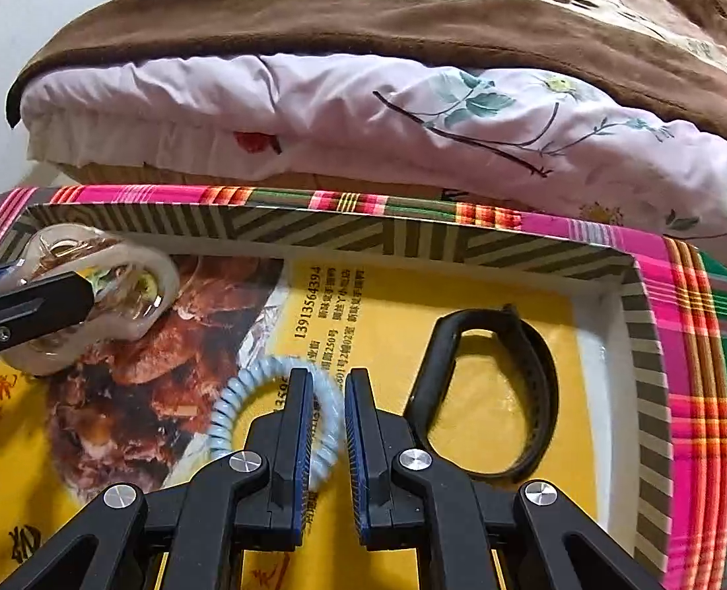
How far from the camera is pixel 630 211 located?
1.174 ft

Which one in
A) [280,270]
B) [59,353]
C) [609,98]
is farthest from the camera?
[609,98]

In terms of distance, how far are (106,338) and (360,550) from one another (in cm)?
13.3

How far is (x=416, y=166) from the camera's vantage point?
0.41 metres

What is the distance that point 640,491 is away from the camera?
0.343ft

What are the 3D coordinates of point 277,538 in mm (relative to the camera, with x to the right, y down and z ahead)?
(-15, 46, 66)

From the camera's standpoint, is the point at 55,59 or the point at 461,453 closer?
the point at 461,453

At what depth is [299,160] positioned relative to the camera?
18.14 inches

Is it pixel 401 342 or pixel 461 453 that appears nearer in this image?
pixel 461 453

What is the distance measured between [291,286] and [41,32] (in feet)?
4.93

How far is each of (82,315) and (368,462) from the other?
0.11 meters

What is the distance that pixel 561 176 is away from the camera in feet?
1.18

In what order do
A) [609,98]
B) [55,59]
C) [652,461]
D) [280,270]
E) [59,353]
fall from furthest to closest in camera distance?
[55,59] → [609,98] → [280,270] → [59,353] → [652,461]

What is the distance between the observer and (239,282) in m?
0.18

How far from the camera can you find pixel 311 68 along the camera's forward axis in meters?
0.40

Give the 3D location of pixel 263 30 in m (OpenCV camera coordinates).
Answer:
(-0.128, -0.358, 0.452)

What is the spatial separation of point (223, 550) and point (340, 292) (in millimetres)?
130

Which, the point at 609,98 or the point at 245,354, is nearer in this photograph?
the point at 245,354

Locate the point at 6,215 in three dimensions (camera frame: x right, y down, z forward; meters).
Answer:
(-0.292, -0.064, 0.234)

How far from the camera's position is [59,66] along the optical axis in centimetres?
44.2

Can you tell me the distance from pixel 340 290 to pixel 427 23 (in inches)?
18.53

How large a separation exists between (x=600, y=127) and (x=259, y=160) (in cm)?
40.0

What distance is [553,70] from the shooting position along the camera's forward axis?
38.6 centimetres
